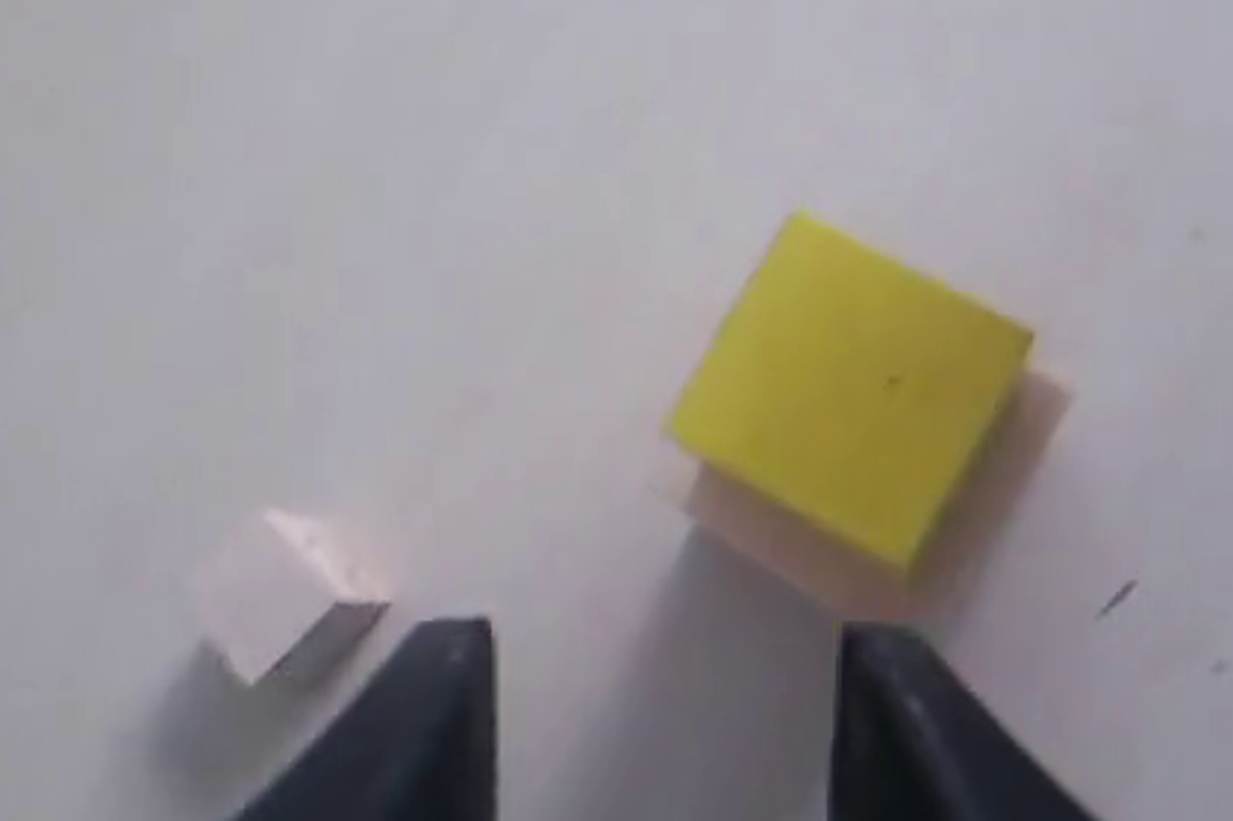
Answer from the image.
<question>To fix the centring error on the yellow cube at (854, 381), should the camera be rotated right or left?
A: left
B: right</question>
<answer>B</answer>
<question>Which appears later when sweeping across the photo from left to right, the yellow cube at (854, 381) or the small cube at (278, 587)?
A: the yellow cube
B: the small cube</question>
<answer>A</answer>
